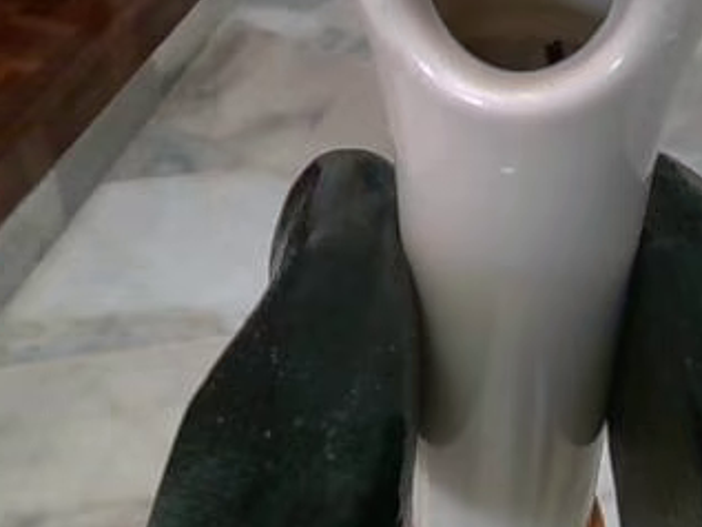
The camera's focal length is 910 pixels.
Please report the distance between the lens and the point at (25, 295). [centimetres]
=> 107.2 cm.
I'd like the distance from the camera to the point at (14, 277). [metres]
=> Approximately 1.066 m.
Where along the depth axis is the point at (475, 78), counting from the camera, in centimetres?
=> 6.2 cm or so.
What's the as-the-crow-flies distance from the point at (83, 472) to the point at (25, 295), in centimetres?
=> That's roughly 24.8 cm.
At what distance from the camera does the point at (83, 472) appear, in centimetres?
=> About 92.3 cm from the camera.
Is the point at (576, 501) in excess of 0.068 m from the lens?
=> yep
